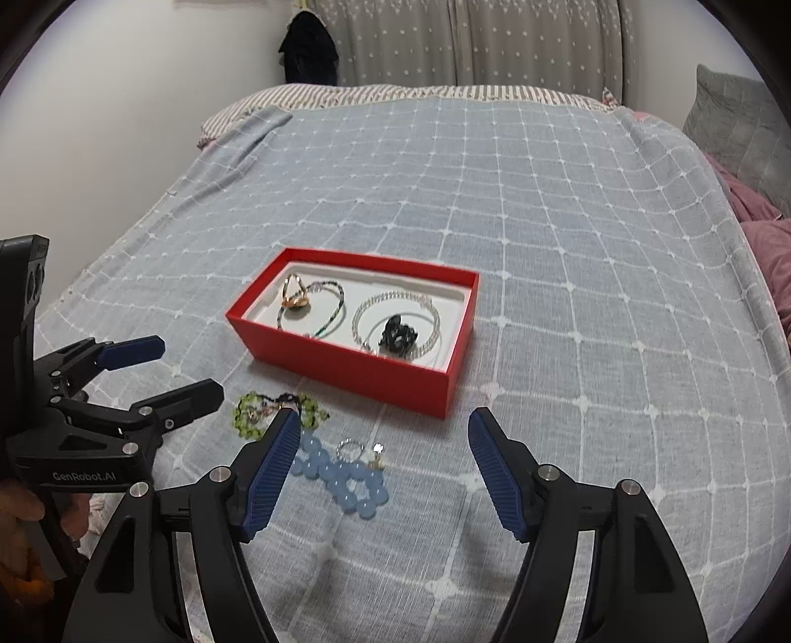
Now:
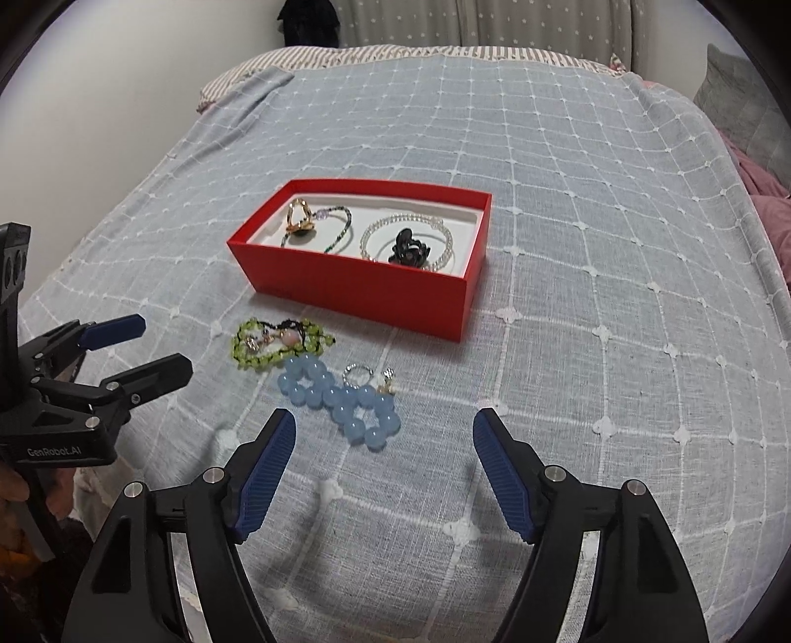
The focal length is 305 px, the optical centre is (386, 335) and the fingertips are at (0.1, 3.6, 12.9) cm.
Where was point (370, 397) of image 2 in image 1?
[361, 472]
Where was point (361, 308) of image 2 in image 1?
[353, 384]
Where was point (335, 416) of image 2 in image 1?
[330, 487]
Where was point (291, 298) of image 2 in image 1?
[288, 368]
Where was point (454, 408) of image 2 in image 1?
[437, 482]
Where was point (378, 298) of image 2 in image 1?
[369, 380]
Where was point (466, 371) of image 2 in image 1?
[450, 447]
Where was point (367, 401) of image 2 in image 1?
[359, 475]
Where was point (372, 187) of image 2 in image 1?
[365, 261]
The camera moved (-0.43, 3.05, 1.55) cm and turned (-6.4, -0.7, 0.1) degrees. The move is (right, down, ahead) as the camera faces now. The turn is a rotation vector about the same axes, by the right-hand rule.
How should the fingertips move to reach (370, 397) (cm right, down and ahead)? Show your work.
In image 1: (361, 472)
Lens distortion: too large to triangulate
Depth ≈ 17.3 cm
Right of the camera = (x - centre x) * depth / focal length = (370 - 386) * 17.3 / 305 = -0.9 cm
Down from the camera = (y - centre y) * depth / focal length = (397 - 335) * 17.3 / 305 = 3.5 cm
From the fingertips = (right, down, depth) - fingertips = (-0.9, 3.5, 17.3) - (0.1, 3.6, 12.9) = (-1.0, -0.1, 4.4) cm
Between the fingers? no
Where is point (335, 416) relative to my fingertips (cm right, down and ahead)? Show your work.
In image 1: (330, 487)
Lens distortion: too large to triangulate
Depth ≈ 16.9 cm
Right of the camera ≈ -2.9 cm
Down from the camera ≈ 4.7 cm
From the fingertips = (right, down, depth) - fingertips = (-2.9, 4.7, 16.9) - (0.1, 3.6, 12.9) = (-3.0, 1.1, 4.0) cm
Between the fingers? no
